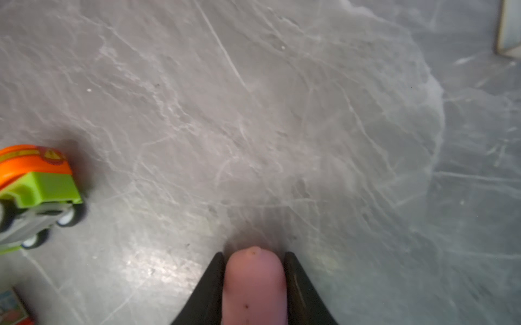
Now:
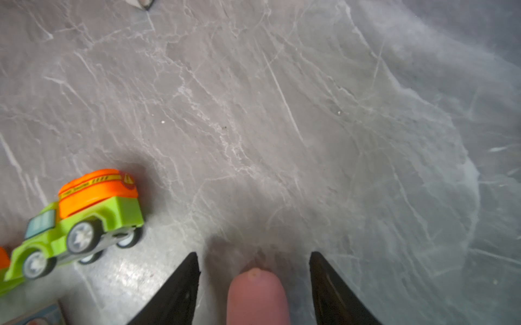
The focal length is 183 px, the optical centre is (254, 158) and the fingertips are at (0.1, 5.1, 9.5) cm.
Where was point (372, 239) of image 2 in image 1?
[329, 178]
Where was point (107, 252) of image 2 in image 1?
[51, 233]
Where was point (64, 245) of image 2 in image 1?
out of view
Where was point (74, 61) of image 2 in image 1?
out of view
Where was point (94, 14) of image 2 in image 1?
out of view
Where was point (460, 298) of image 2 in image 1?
[424, 224]
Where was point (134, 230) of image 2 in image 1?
[72, 207]
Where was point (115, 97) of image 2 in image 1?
[32, 71]
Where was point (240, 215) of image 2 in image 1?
[186, 176]
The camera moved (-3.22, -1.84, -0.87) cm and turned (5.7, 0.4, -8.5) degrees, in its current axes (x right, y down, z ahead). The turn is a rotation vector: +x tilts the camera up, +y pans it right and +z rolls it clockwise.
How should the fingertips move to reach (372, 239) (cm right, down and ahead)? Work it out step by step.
Match in image 1: (329, 178)
Lens distortion: small
With the camera's turn undone = (329, 178) rotated by (-5.7, -0.4, 8.5) degrees = (324, 208)
Parallax in x = 324 - 372 = -48 px
Pixels from centre = 324 - 254 = 70 px
Depth = (focal length · move right - pixels from centre · move ahead) / parallax = (183 · (-3.22) - 70 · (-0.87)) / (-48) = (-589.26 - (-60.9)) / (-48) = -528.36 / (-48) = 11.0 cm
Right of the camera ≈ 7.1 cm
Down from the camera ≈ 4.6 cm
Offset = (right, down, depth) - fingertips = (7.1, 4.6, 11.0) - (0.1, 5.1, 9.5) = (7.0, -0.5, 1.5) cm
Between the fingers? no
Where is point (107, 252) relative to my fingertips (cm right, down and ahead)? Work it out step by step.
Match in image 1: (51, 233)
Lens distortion: small
With the camera's turn undone = (51, 233) rotated by (-5.7, -0.4, 8.5) degrees = (29, 223)
Parallax in x = 29 - 107 = -78 px
Pixels from centre = 29 - 254 = -225 px
Depth = (focal length · move right - pixels from centre · move ahead) / parallax = (183 · (-3.22) - (-225) · (-0.87)) / (-78) = (-589.26 - 195.75) / (-78) = -785.01 / (-78) = 10.1 cm
Right of the camera ≈ -8.2 cm
Down from the camera ≈ 4.8 cm
Offset = (right, down, depth) - fingertips = (-8.2, 4.8, 10.1) - (0.1, 5.1, 9.5) = (-8.3, -0.3, 0.6) cm
Between the fingers? no
